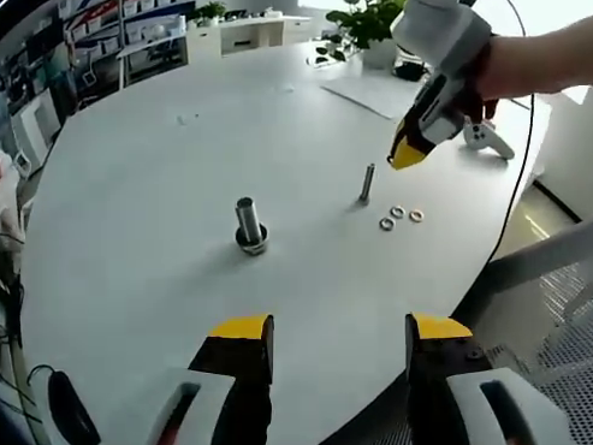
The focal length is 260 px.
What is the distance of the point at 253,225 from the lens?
26.1 cm

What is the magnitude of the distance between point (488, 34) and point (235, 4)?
236.62 inches

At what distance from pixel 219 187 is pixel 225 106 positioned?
0.297 metres

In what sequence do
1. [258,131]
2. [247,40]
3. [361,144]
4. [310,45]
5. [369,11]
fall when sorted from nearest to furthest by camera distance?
[361,144] → [258,131] → [369,11] → [310,45] → [247,40]

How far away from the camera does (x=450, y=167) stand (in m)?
0.393

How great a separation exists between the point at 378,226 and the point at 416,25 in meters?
0.235

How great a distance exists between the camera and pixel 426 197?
343mm

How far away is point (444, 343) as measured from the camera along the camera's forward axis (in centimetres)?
7.6

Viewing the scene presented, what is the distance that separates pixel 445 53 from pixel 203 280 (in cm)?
31.5

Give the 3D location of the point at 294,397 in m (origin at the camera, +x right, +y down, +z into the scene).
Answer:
(-0.008, 0.155, 0.188)

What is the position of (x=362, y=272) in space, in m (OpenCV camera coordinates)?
(0.071, 0.055, 0.269)

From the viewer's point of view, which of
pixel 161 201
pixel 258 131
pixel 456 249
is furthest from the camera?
pixel 258 131

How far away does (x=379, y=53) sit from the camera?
0.768 m

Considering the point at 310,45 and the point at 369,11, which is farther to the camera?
the point at 310,45

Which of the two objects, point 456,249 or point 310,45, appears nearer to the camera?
point 456,249

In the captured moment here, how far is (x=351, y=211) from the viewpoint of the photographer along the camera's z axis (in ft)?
1.076

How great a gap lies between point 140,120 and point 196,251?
48.5 centimetres

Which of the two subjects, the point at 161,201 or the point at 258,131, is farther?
the point at 258,131

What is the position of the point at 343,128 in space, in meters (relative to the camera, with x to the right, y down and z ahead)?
(0.089, -0.186, 0.472)

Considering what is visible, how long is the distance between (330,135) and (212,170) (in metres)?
0.222

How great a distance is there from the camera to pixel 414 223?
0.311 metres

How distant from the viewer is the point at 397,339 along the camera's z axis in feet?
0.712

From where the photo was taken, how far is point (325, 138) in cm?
44.4
